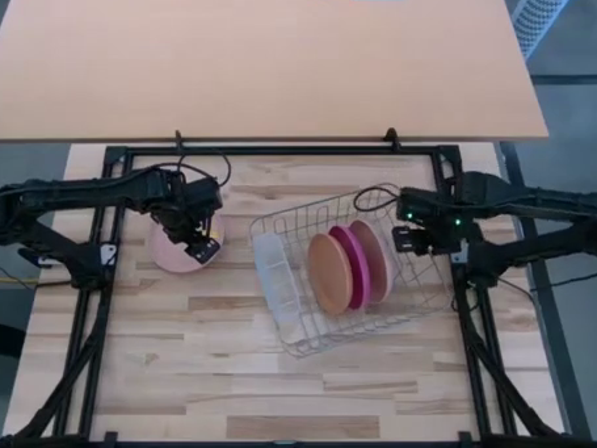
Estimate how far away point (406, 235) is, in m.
0.84
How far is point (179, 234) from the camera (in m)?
0.86
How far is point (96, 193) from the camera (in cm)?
69.2
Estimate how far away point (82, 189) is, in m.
0.69
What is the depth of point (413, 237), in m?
0.84
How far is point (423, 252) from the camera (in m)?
0.85
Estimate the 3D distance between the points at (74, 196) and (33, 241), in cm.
15.8
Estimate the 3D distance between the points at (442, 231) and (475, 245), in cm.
10.3
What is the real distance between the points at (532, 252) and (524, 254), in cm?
1.6
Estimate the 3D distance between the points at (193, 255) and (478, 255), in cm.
61.0
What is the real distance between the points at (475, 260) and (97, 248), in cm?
83.5
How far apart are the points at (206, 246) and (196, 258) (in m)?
0.03
